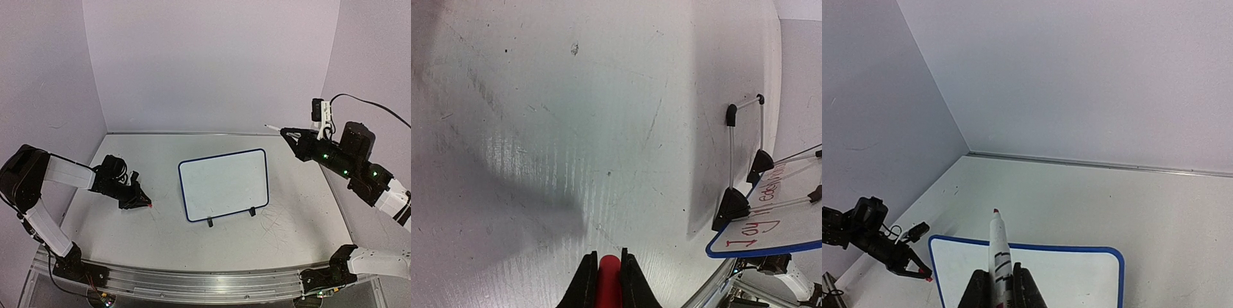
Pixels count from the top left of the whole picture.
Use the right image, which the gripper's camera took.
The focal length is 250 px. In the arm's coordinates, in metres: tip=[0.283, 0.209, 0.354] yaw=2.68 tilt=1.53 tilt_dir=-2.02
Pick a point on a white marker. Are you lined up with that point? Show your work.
White marker: at (999, 248)
Spot straight below the gripper: (1005, 279)
Gap right in the picture ≈ -0.001 m
Gap up in the picture ≈ 0.014 m
Picture right, in the arm's axes = (cos(yaw), sin(yaw)) = (cos(2.68), sin(2.68)) = (-0.895, 0.445)
Picture up, in the arm's axes = (-sin(yaw), cos(yaw)) = (-0.445, -0.895)
Move = gap right × picture right + gap up × picture up = -0.001 × (-0.895, 0.445) + 0.014 × (-0.445, -0.895) = (-0.005, -0.013) m
Goal = tip + move = (0.283, 0.209) + (-0.005, -0.013) = (0.278, 0.196) m
Length of the move = √((-0.005)² + (-0.013)²) = 0.014 m
Lined up (within 0.02 m)? 0.014 < 0.02, so yes
